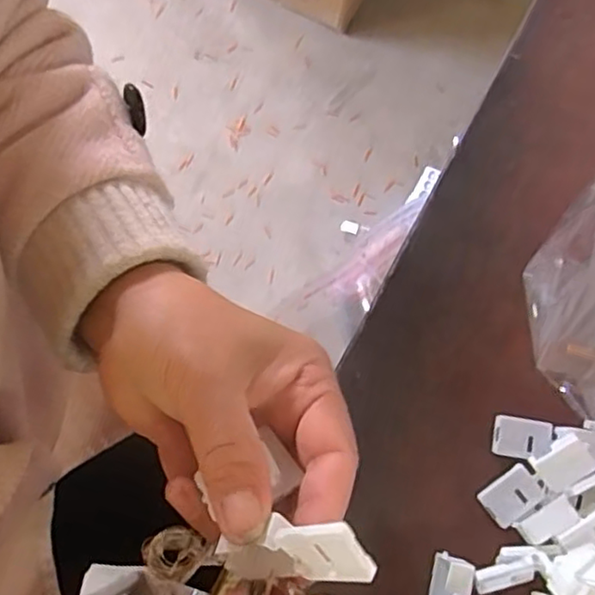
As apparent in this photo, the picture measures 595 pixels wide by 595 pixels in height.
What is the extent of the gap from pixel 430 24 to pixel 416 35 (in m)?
0.032

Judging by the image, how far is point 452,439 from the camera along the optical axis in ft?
1.059

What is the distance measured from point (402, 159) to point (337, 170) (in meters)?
0.116

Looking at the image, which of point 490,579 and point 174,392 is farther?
point 490,579

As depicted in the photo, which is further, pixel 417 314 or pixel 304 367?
pixel 417 314

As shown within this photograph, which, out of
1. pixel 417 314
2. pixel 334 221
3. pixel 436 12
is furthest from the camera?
pixel 436 12

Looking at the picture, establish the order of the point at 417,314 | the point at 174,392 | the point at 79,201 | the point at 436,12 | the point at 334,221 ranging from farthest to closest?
the point at 436,12 → the point at 334,221 → the point at 417,314 → the point at 79,201 → the point at 174,392

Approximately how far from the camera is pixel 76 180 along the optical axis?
0.283m

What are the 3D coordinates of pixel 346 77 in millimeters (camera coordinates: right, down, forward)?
(84, -379, 1153)

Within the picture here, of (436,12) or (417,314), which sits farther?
(436,12)

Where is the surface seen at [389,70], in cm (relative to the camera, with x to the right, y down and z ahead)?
(15.8, -39.2, 115.9)

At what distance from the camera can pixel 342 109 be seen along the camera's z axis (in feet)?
3.763

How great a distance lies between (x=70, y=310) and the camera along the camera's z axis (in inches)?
10.41

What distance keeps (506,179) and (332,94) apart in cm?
84.5

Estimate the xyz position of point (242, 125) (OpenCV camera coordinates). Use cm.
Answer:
(-9.6, -29.7, 114.5)

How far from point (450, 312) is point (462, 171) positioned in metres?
0.078

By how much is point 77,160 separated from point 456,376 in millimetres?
208

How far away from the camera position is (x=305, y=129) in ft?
3.722

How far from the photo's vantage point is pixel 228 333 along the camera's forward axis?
239 mm

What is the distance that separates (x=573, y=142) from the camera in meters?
0.357

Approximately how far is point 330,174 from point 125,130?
32.55 inches

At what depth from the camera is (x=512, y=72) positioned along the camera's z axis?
0.367m

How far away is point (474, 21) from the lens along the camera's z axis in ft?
4.014
